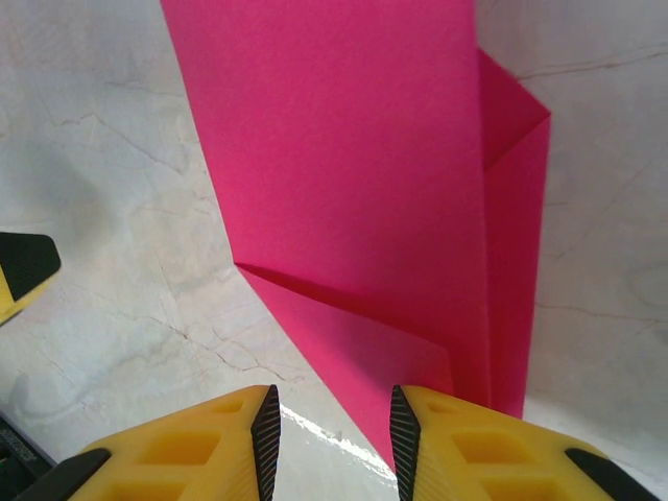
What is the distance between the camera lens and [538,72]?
8.5cm

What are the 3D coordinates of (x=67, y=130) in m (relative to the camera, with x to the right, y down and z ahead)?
(-0.121, -0.056, 0.188)

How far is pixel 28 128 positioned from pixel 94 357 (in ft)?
0.403

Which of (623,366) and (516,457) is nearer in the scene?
(516,457)

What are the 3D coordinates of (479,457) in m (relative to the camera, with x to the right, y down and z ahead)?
(0.026, 0.036, 0.071)

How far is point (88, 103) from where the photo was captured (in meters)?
0.175

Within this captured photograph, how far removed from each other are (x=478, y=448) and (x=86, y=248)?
19.8 cm

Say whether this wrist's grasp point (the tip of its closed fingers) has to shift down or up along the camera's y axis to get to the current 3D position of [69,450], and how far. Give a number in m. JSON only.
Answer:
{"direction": "down", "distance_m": 0.094}

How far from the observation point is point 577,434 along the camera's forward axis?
0.095 m

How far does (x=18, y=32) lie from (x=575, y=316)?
0.839ft

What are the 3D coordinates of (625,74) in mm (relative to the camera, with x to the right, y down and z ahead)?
(57, -34, 78)

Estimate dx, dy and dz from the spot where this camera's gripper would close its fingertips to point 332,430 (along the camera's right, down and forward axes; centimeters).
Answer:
(0.0, 2.5, 4.4)

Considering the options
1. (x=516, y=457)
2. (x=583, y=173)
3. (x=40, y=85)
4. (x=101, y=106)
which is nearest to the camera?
(x=516, y=457)

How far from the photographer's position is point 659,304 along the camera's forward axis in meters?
0.082

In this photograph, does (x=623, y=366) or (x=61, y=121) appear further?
(x=61, y=121)

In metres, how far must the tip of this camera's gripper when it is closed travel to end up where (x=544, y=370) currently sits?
0.050

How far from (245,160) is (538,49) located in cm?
7.7

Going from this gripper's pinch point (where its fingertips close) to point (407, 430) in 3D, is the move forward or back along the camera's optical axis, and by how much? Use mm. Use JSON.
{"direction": "back", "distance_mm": 17}

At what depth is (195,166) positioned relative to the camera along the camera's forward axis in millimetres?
146

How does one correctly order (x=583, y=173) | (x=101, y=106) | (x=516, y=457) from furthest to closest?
(x=101, y=106) > (x=583, y=173) > (x=516, y=457)

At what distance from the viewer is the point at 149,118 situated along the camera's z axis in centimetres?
15.4

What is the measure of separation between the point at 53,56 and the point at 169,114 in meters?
0.082

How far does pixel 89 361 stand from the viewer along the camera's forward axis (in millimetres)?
223

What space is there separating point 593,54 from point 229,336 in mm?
137

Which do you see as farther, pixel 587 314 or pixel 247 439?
pixel 587 314

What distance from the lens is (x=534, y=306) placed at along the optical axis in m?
0.095

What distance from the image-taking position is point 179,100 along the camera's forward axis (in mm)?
144
